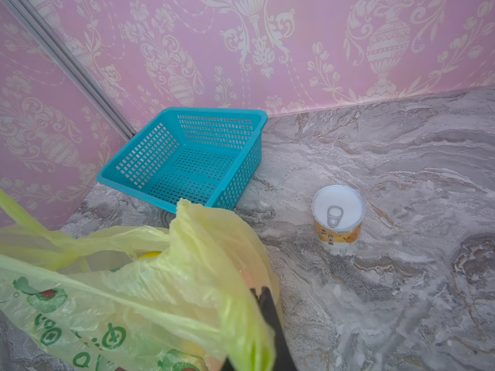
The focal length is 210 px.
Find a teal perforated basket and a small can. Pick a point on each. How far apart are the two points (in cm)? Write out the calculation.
Teal perforated basket: pixel (191, 157), depth ≈ 59.5 cm
Small can: pixel (338, 207), depth ≈ 31.0 cm
Difference across the image ≈ 32.1 cm
Depth difference = 59.5 - 31.0 = 28.5 cm
Distance = sqrt(difference across the image^2 + depth difference^2) = sqrt(32.1^2 + 28.5^2) = 42.9 cm
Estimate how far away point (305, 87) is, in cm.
55.7
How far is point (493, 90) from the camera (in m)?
0.44
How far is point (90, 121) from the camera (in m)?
0.72
